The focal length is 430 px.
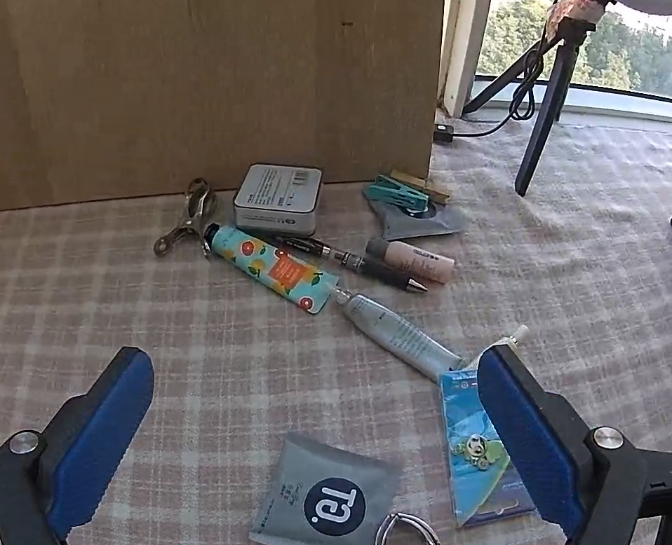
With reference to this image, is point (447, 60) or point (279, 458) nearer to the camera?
point (279, 458)

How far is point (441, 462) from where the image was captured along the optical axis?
10.05 inches

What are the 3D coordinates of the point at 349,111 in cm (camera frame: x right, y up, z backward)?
(1.3, 13.9, -35.5)

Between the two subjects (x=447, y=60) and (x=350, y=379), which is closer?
(x=350, y=379)

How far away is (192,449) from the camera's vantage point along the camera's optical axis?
0.25 metres

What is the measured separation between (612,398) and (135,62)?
0.47 metres

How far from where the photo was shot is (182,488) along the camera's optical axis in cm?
23.6

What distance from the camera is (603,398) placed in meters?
0.28

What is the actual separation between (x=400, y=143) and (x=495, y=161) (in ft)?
0.42

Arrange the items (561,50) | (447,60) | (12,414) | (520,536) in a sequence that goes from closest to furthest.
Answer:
(520,536)
(12,414)
(561,50)
(447,60)

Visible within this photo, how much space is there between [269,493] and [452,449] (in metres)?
0.12

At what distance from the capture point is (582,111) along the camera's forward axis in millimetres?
514

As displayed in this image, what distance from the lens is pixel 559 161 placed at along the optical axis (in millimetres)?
446

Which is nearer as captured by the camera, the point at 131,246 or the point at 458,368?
the point at 458,368

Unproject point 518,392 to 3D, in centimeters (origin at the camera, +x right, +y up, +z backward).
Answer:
(4.1, -2.8, -8.9)

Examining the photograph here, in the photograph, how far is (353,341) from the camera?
0.31 m

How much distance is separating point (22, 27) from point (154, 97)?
145 mm

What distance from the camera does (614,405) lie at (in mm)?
274

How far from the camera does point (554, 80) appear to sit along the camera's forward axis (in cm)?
35.5

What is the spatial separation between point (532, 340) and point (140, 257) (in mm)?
327

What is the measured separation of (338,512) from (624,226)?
1.291 feet

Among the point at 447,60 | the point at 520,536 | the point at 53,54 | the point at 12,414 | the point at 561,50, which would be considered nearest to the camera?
the point at 520,536

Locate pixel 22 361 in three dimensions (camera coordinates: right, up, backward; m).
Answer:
(-0.246, -0.079, -0.272)
